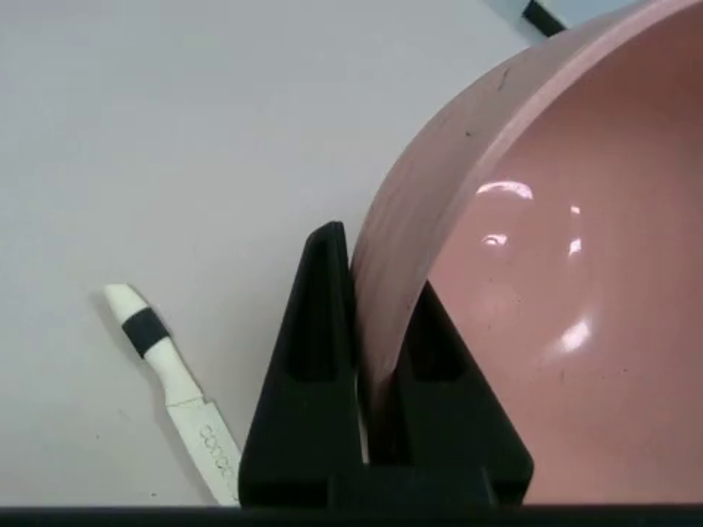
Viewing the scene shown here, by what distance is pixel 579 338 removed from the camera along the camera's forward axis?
0.174 m

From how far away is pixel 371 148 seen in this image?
0.485 m

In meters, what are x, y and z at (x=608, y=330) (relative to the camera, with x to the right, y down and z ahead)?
(0.089, 0.023, 0.173)

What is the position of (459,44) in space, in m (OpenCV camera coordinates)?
(0.135, -0.279, 0.626)

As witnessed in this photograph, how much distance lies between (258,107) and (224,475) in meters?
0.337

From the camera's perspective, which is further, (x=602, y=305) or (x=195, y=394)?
(x=195, y=394)

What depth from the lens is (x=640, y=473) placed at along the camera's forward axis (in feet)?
0.524

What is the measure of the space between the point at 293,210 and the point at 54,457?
25.3cm

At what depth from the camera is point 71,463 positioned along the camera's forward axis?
279 millimetres

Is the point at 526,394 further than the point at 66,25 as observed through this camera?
No

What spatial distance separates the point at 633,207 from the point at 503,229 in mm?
42

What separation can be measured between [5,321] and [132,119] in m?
0.206

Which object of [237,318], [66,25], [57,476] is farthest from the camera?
[66,25]

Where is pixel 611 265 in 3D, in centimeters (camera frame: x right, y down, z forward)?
(8.8, 0.1, 17.0)

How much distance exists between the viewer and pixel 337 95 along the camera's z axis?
51.2 centimetres

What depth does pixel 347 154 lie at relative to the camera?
18.56 inches

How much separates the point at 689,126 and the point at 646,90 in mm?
19

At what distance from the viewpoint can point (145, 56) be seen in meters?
0.464

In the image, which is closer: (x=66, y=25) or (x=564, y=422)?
(x=564, y=422)

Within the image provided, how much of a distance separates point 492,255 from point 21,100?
16.91 inches

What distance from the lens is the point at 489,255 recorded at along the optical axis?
16.5 centimetres

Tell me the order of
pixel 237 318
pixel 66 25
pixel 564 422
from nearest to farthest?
pixel 564 422
pixel 237 318
pixel 66 25

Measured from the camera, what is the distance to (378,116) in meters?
0.513
